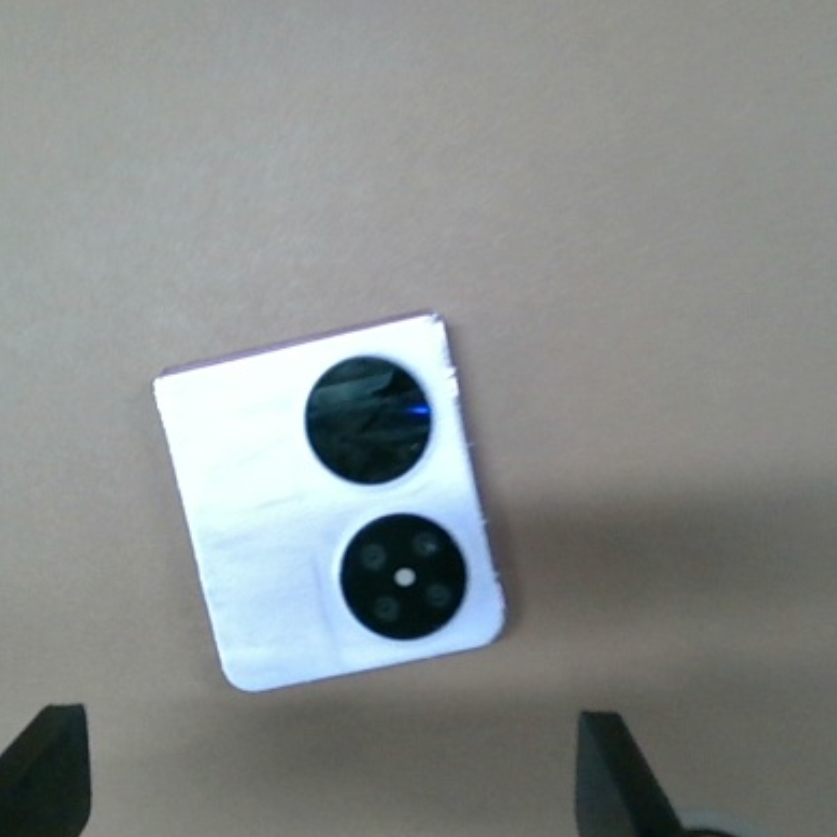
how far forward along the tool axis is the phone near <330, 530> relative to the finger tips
about 4.8 cm
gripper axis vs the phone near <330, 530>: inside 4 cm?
yep
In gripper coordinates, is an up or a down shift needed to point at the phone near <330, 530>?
up
